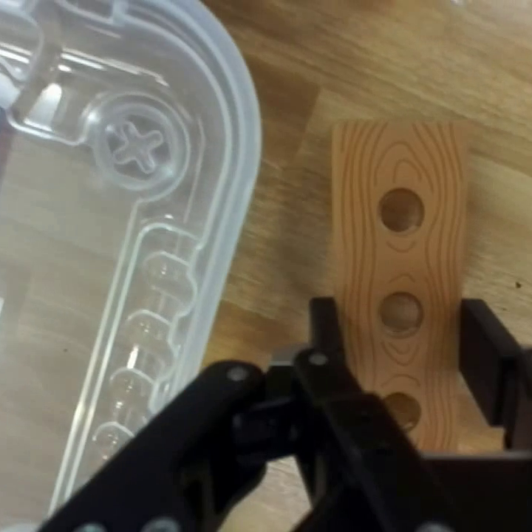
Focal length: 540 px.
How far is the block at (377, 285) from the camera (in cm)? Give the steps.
True size ≈ 3.9 cm
Endpoints: (332, 285), (461, 285)
Size in pixels = 461 − 332 = 129 px
Distance = focal length × true size ÷ size in pixels = 540 × 3.9 ÷ 129 = 16.3 cm
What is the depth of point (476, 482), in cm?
9.0
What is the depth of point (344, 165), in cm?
15.6
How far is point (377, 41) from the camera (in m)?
0.174
